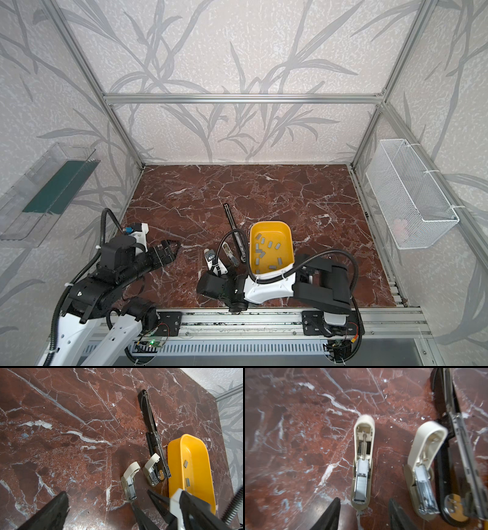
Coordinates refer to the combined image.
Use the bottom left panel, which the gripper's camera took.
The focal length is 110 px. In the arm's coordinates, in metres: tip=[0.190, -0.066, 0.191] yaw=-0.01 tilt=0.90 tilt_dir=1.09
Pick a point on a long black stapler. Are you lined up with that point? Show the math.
Long black stapler: at (152, 430)
Going straight down, the gripper lands at: (80, 482)
Error right in the image ~ 0.200 m
Error up in the image ~ 0.136 m
Image right, in the arm's axes = (cos(yaw), sin(yaw)) = (cos(-0.01), sin(-0.01)) = (1.000, -0.010)
Image up, in the arm's axes = (-sin(yaw), cos(yaw)) = (0.010, 1.000)
Move = error right * image right + error up * image up = 0.200 * (1.000, -0.010) + 0.136 * (0.010, 1.000) = (0.201, 0.134) m
New position = tip + move = (0.190, -0.066) + (0.201, 0.134) = (0.391, 0.068) m
Distance to move = sqrt(0.201**2 + 0.134**2) = 0.242 m
Lined up (within 0.02 m)? 0.242 >= 0.02, so no
